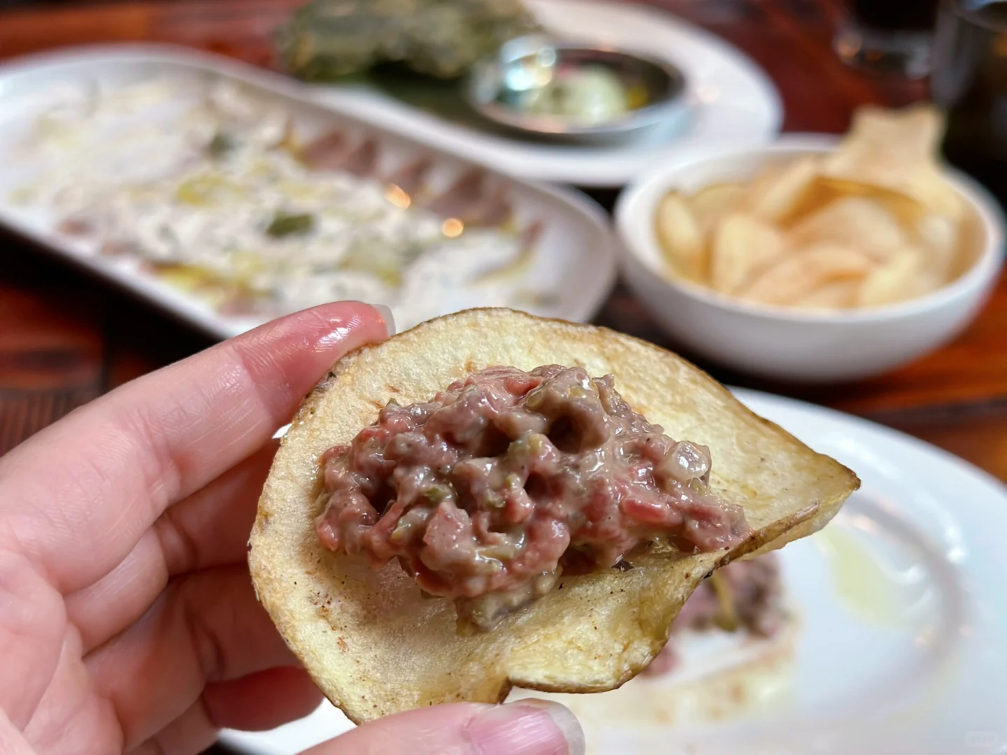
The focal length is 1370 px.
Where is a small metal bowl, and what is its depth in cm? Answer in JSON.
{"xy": [556, 63], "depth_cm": 50.7}
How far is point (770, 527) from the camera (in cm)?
19.0
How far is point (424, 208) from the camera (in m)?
0.419
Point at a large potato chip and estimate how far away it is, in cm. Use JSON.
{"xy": [576, 616], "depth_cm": 19.1}
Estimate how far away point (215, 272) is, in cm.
37.5
